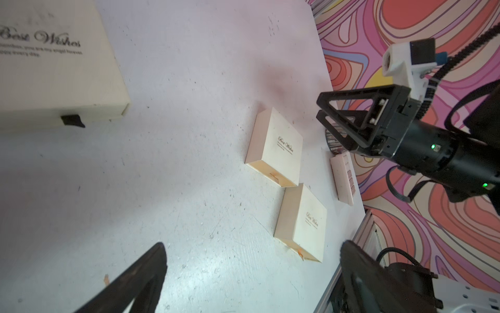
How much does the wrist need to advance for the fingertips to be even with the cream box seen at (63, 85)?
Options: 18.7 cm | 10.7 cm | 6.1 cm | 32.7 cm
6.1 cm
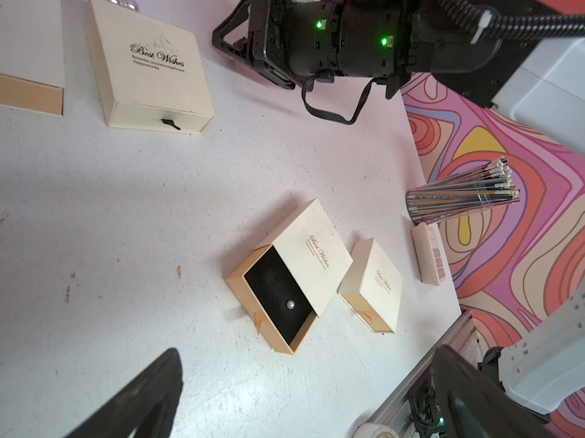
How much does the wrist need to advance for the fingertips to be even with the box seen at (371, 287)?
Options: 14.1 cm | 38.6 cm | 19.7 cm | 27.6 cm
19.7 cm
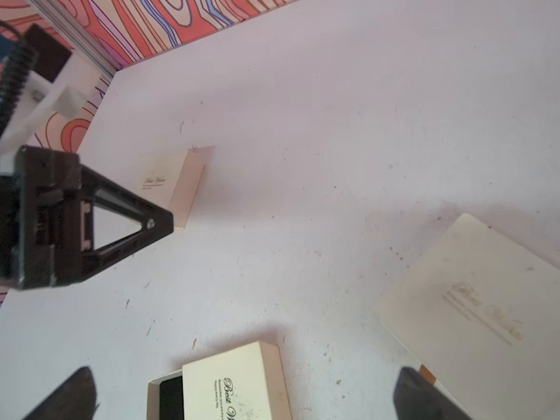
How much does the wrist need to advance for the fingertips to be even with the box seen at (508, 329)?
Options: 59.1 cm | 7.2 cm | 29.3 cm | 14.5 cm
7.2 cm
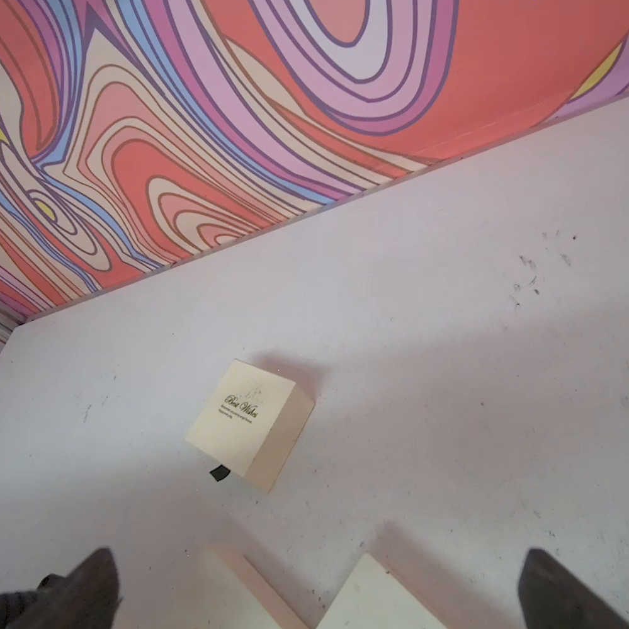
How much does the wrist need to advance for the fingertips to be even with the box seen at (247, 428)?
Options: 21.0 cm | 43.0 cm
21.0 cm
